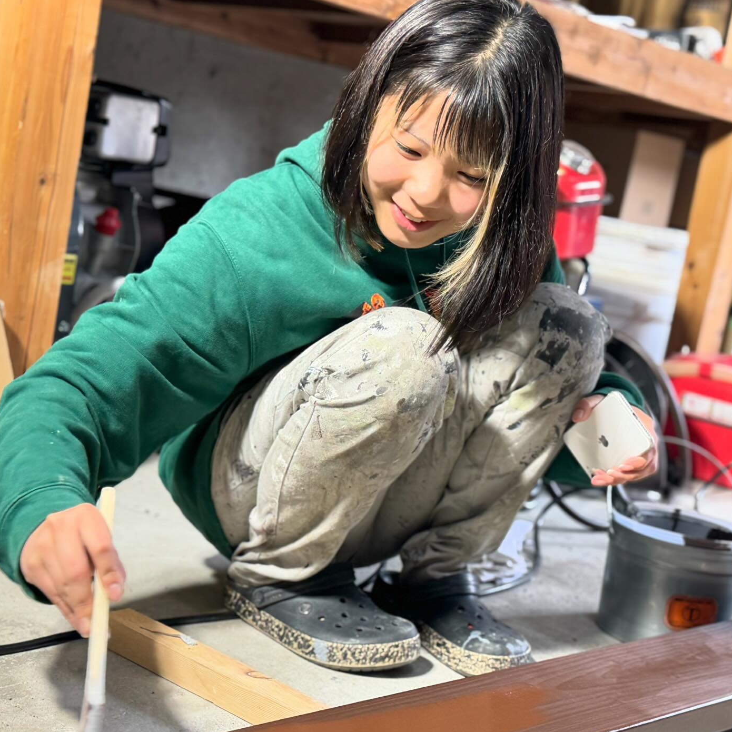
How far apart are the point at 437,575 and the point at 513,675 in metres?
0.21

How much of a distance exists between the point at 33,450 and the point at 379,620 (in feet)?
1.59

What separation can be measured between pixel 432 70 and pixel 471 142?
0.24ft

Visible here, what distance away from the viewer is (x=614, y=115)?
299 cm

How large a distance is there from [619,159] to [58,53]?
2270mm

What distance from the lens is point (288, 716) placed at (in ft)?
2.68

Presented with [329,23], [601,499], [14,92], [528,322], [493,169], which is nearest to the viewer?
[493,169]

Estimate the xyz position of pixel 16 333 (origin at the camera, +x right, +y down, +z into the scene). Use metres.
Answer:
(-0.49, -0.05, 1.31)

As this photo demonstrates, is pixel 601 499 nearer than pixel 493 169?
No

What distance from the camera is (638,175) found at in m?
2.56

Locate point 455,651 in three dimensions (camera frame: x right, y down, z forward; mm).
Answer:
(101, 323, 1051)

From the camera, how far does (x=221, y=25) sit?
7.47ft

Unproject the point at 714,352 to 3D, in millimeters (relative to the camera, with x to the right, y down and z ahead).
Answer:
(901, -36, 2402)

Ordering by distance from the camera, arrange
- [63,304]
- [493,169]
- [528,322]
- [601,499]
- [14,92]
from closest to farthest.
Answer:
[493,169], [528,322], [14,92], [63,304], [601,499]

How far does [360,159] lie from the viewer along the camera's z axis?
2.97 feet

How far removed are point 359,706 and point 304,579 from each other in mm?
240

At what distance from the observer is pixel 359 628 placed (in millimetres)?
1002

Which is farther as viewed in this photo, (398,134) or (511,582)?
(511,582)

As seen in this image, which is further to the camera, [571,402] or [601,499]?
[601,499]

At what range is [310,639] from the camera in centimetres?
100

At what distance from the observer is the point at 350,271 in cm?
101

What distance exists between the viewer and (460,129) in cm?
83

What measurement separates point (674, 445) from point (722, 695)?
1108 millimetres
